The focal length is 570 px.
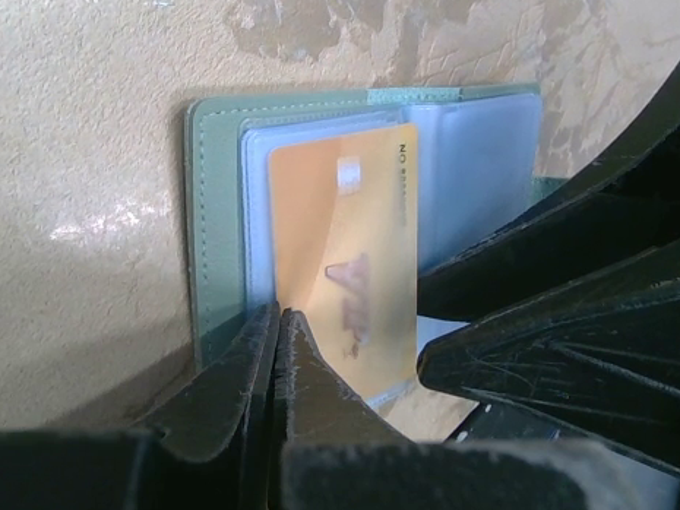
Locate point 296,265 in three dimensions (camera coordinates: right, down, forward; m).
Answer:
(-0.012, 0.003, 0.151)

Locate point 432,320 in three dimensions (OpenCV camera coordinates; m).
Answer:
(0.032, 0.023, 0.202)

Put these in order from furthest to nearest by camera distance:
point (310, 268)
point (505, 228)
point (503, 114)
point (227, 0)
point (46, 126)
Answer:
point (503, 114)
point (505, 228)
point (310, 268)
point (227, 0)
point (46, 126)

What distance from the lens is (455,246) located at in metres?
0.202

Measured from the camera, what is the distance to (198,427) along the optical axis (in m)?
0.076

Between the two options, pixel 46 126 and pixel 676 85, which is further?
pixel 676 85

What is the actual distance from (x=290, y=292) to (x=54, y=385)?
61 mm

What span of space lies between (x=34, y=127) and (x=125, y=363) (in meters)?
0.055

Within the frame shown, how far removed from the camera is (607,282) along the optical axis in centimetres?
14.3

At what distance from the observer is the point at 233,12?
0.422 ft

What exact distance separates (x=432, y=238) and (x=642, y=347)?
70 millimetres

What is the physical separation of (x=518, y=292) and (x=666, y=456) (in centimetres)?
5.9

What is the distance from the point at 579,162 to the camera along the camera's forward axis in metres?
0.297

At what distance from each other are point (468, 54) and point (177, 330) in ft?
0.461

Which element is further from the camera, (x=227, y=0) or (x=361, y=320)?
(x=361, y=320)

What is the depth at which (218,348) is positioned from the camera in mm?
144

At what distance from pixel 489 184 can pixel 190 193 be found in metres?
0.120

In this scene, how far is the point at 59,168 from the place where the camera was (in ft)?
0.355

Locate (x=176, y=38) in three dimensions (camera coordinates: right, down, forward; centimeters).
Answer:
(-3.6, -4.7, 12.0)

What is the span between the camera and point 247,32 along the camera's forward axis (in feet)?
0.437

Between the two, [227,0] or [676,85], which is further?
[676,85]

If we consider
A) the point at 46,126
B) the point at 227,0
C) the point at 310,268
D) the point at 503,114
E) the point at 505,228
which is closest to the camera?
the point at 46,126

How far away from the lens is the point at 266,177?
13.9 centimetres
